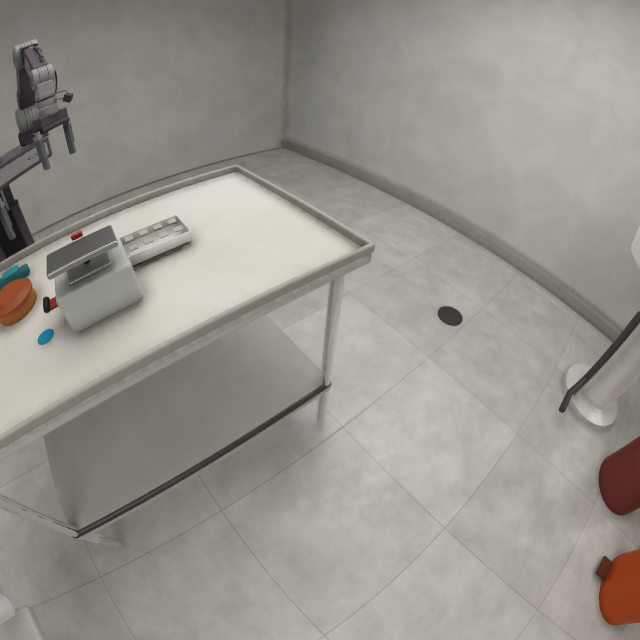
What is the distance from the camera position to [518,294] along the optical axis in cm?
200.6

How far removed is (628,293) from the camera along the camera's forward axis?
1.56 meters

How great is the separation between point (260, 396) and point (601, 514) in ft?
5.55

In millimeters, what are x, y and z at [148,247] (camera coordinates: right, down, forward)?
(-400, -169, 675)

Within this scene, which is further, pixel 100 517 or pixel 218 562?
pixel 218 562

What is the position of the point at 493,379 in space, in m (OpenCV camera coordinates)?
(0.899, 0.308, 1.505)

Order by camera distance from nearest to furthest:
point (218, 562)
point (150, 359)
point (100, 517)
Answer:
point (150, 359) → point (100, 517) → point (218, 562)

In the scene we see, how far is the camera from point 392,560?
3.049 feet

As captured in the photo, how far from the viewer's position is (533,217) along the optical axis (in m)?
1.99

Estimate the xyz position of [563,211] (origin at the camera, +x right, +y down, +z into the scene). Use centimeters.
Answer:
(172.8, -77.0, 177.0)

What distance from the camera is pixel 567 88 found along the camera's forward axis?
50.74 inches

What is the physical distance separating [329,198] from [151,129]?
206.2 centimetres

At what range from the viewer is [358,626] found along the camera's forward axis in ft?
2.47

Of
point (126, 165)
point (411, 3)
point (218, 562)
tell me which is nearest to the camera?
point (218, 562)

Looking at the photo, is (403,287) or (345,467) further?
(403,287)

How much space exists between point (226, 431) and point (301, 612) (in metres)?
0.70

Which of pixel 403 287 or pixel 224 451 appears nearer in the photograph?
pixel 224 451

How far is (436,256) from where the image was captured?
7.330 feet

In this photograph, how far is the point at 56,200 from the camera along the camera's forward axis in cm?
240.3

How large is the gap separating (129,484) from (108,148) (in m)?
3.23

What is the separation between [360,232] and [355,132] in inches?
54.34

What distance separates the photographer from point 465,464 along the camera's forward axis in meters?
1.19

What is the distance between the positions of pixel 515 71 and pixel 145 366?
2.64 meters
